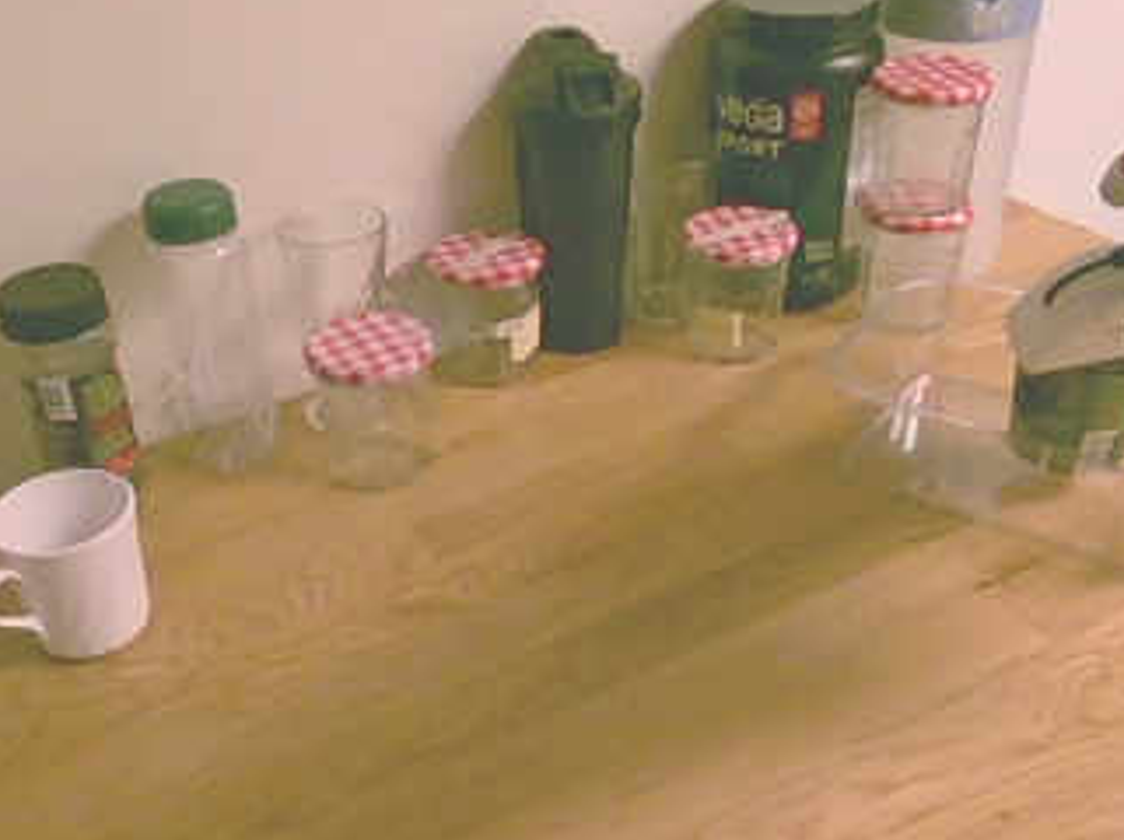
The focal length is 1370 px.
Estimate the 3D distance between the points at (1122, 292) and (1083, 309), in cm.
1.8
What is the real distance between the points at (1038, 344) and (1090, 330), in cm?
2.8
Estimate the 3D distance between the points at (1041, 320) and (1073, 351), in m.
0.025
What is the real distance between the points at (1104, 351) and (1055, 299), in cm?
5.9
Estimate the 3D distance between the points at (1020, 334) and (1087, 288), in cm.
5.2
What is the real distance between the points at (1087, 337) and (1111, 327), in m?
0.012
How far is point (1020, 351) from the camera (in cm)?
71.9
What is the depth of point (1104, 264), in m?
0.651
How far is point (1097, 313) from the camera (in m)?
0.666
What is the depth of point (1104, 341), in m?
0.699
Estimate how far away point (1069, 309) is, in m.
0.678
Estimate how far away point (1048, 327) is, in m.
0.693
